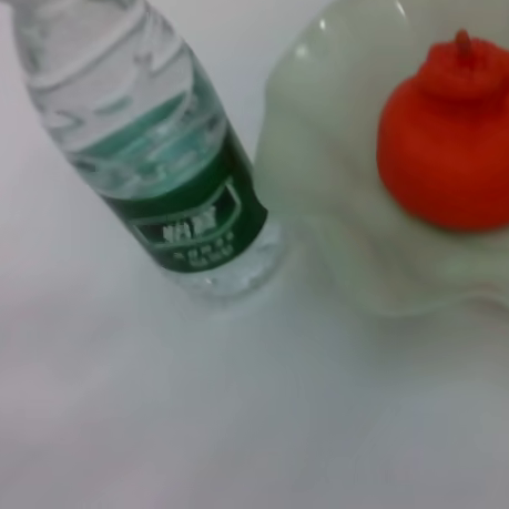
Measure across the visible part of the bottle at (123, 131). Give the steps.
Real size ~ 5.9 cm
Edges: (73, 167), (205, 73)
Apparent size = sqrt((205 - 73)**2 + (167 - 73)**2) = 162 px
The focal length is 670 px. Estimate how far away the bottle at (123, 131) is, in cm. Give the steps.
Depth = focal length * real size / apparent size = 670 * 5.9 / 162 = 24.4 cm
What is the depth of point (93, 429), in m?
0.294
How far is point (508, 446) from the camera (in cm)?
24.8
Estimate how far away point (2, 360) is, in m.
0.329
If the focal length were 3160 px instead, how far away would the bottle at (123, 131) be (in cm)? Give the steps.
Depth = focal length * real size / apparent size = 3160 * 5.9 / 162 = 115.1 cm
